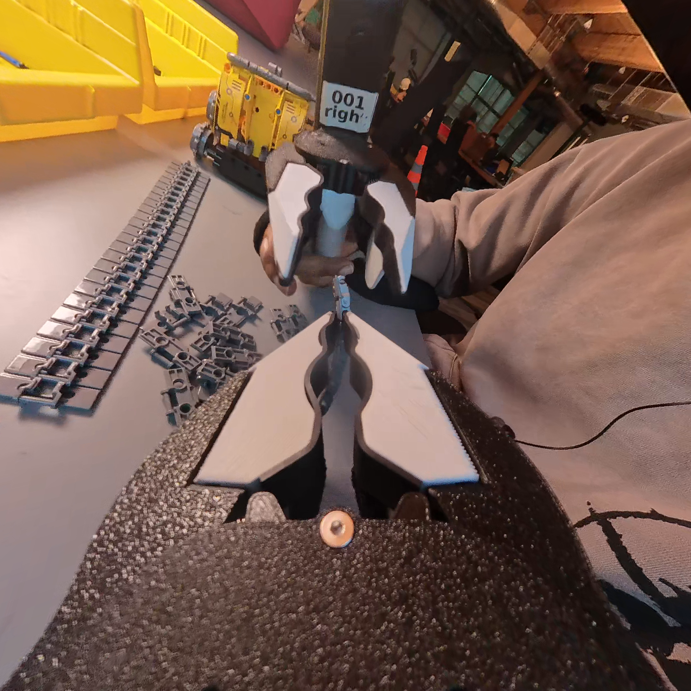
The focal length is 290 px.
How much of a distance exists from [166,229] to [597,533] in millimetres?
371

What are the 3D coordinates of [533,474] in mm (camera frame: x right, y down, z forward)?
(43, 29, 65)

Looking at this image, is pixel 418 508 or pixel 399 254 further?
pixel 399 254

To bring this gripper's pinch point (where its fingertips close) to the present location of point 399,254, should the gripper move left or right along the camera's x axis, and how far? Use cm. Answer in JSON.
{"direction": "right", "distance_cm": 3.0}

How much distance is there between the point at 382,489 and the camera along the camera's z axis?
7.3 cm

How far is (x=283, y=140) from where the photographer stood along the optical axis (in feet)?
1.07

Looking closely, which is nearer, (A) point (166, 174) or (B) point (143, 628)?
(B) point (143, 628)

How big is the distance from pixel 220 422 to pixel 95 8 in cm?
40.0

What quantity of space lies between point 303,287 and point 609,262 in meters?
0.26

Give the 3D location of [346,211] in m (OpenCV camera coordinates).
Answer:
(0.001, -0.106, 0.230)

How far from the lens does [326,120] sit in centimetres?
22.1

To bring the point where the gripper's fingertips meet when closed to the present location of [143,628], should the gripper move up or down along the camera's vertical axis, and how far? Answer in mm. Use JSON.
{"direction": "down", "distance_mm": 54}

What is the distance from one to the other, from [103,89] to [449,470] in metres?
0.38

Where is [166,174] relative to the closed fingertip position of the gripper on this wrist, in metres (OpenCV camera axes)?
(-0.182, -0.159, 0.142)

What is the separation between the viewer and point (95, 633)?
0.135 feet

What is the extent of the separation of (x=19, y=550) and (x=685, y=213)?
415 millimetres

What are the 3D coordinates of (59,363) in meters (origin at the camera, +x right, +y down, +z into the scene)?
(-0.147, 0.009, 0.149)

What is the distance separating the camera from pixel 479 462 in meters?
0.07

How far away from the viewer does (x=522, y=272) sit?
297 millimetres

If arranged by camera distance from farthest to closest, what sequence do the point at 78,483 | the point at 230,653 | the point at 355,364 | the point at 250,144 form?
the point at 250,144 > the point at 78,483 > the point at 355,364 > the point at 230,653

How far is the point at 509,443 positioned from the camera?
7.2 cm

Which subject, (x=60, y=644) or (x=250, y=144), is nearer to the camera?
(x=60, y=644)

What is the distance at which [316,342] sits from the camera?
11.1cm

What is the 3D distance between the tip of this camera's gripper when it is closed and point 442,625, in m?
0.12

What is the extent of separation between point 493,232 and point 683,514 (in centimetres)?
30.3

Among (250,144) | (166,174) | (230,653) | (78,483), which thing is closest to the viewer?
(230,653)

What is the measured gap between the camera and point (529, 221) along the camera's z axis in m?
0.33
